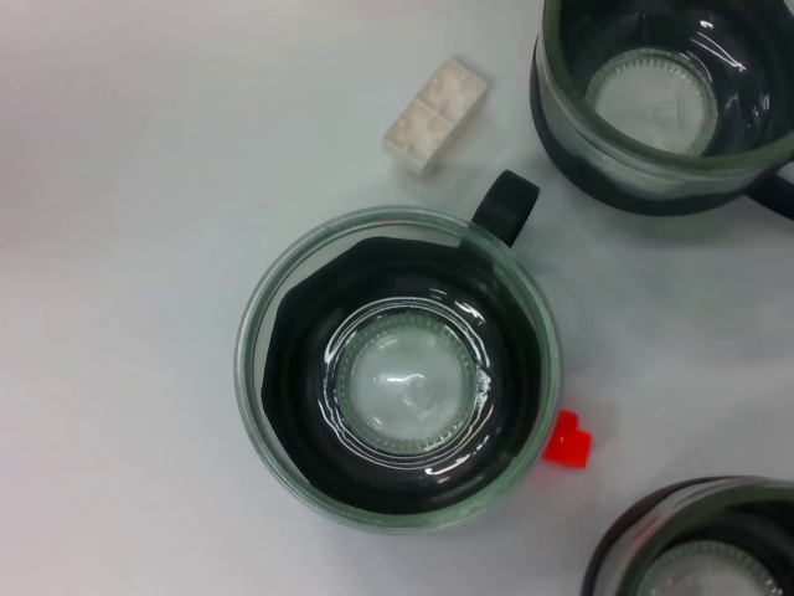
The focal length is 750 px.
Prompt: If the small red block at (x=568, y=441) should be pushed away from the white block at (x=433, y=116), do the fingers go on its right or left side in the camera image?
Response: left

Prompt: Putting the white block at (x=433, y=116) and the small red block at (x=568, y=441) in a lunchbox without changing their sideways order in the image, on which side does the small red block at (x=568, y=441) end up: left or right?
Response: right

